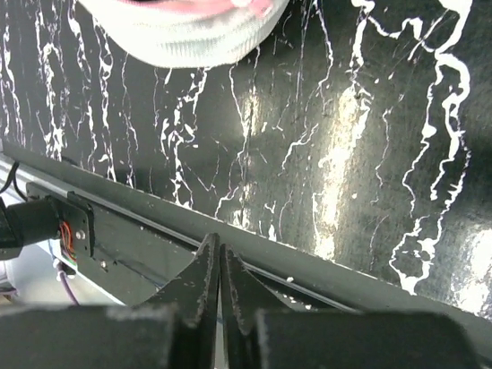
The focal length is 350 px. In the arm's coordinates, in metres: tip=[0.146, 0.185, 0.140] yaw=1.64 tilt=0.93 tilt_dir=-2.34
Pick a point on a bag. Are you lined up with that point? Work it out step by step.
Bag: pixel (204, 25)
Where the gripper would land if it went straight down: (345, 198)
Offset right in the picture ≈ -0.042 m
Offset up in the picture ≈ 0.101 m
Picture right, in the arm's axes = (cos(yaw), sin(yaw)) = (cos(1.64), sin(1.64)) = (-0.069, 0.998)
Picture up, in the arm's axes = (-sin(yaw), cos(yaw)) = (-0.998, -0.069)
Move = offset right × picture right + offset up × picture up = -0.042 × (-0.069, 0.998) + 0.101 × (-0.998, -0.069) = (-0.098, -0.049) m
Goal = tip + move = (0.146, 0.185) + (-0.098, -0.049) = (0.048, 0.136) m
Distance to move = √((-0.098)² + (-0.049)²) = 0.110 m
Lined up (within 0.02 m)? 0.110 ≥ 0.02, so no
